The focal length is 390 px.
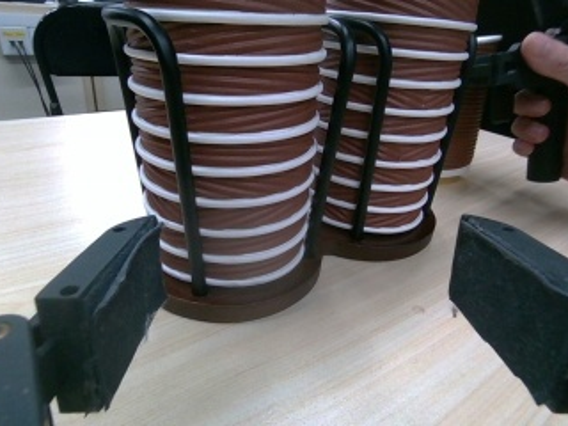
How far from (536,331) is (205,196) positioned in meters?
0.121

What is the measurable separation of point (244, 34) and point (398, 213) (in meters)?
0.144

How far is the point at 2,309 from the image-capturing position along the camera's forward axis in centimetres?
17.5

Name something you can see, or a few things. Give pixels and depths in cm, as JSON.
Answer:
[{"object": "cup stacks", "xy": [229, 134], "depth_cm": 14.8}]

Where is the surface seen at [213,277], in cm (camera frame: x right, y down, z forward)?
(-3.3, 3.1, 18.1)

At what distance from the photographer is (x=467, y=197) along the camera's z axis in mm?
332

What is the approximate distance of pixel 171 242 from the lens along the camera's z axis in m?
0.178

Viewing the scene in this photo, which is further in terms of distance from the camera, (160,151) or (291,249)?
(291,249)

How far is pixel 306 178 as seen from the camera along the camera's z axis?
7.17 inches

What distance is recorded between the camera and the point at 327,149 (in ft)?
0.607

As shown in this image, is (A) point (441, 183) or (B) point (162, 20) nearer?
(B) point (162, 20)

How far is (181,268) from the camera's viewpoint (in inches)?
7.18

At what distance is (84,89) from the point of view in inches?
55.57

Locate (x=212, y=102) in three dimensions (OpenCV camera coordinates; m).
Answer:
(-0.026, -0.041, 0.140)

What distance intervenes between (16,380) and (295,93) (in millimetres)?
131

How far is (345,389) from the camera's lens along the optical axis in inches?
6.08

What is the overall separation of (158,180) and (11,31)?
144.3 centimetres

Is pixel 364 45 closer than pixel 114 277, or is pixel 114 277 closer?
pixel 114 277
